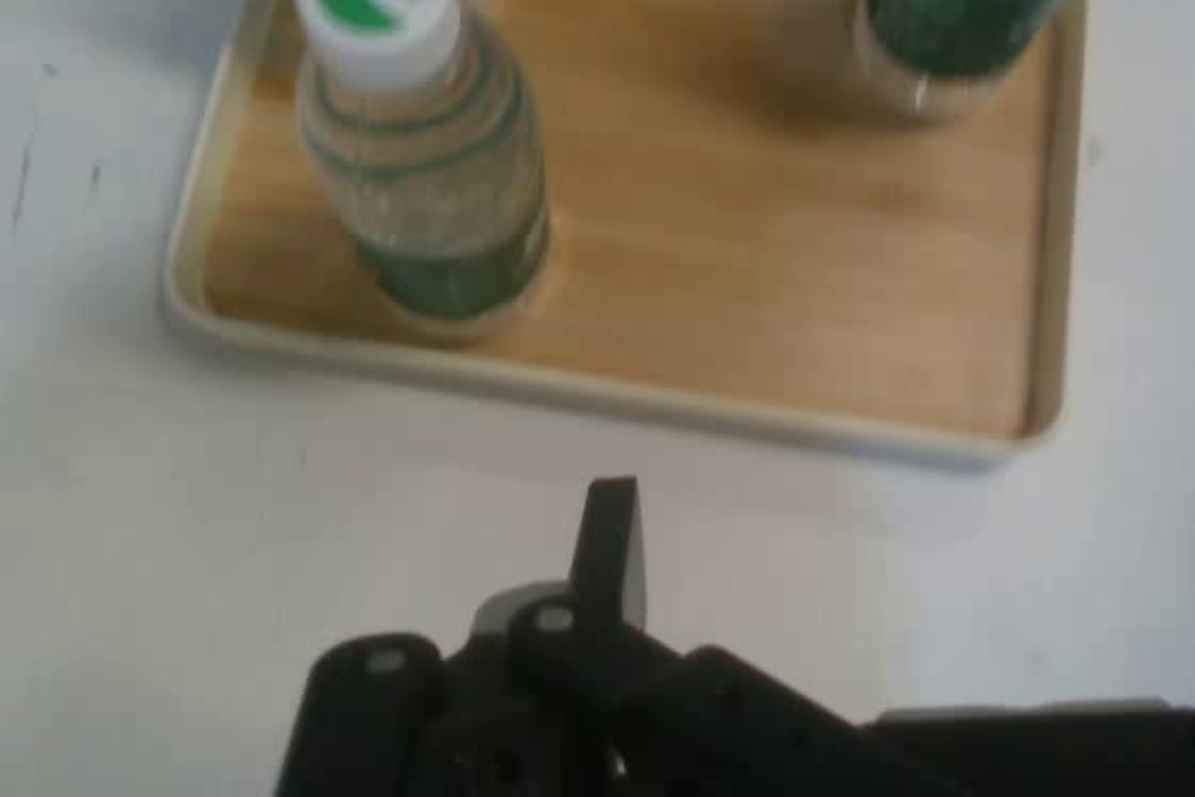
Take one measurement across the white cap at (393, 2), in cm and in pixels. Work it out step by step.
Physical size ~ 3.2 cm
Endpoints: (297, 2), (459, 2)
Size in the image = 459 - 297 = 162 px
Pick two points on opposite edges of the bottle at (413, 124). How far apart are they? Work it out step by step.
Physical size ~ 5.4 cm
Endpoints: (321, 171), (521, 71)
Size in the image = sqrt((521 - 321)**2 + (171 - 71)**2) = 224 px
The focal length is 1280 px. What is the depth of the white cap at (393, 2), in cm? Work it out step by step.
Distance from the camera = focal length * physical size / size in the image = 1280 * 3.2 / 162 = 25.3 cm
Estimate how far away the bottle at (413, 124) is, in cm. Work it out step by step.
Distance from the camera = focal length * physical size / size in the image = 1280 * 5.4 / 224 = 30.9 cm
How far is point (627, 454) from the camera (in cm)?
43.1
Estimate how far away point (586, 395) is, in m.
0.434
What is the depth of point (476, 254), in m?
0.354
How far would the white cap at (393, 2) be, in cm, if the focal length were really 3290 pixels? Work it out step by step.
Distance from the camera = focal length * physical size / size in the image = 3290 * 3.2 / 162 = 65.0 cm
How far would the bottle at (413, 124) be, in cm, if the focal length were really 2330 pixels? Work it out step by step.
Distance from the camera = focal length * physical size / size in the image = 2330 * 5.4 / 224 = 56.2 cm
